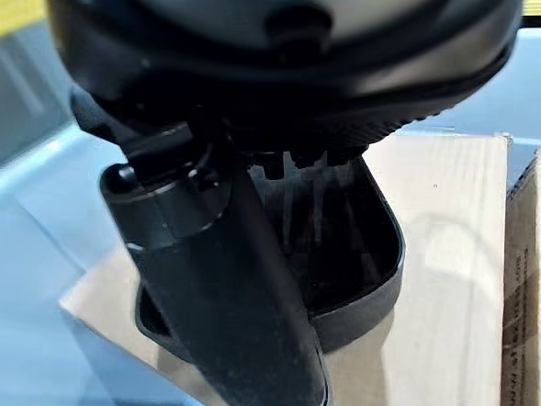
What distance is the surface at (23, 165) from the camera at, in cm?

~21.3 cm

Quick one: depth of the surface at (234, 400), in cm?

~7.2 cm

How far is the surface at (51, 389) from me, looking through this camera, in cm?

~22.2 cm

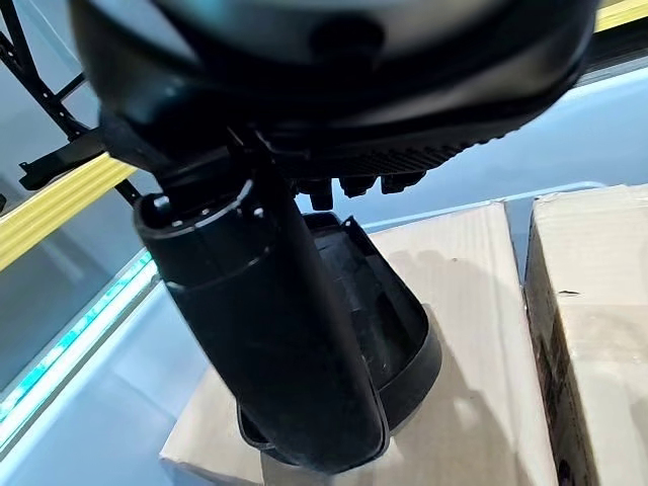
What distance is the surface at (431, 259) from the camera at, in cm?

~28.4 cm

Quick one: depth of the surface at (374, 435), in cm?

~8.5 cm

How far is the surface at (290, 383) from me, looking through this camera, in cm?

~6.8 cm

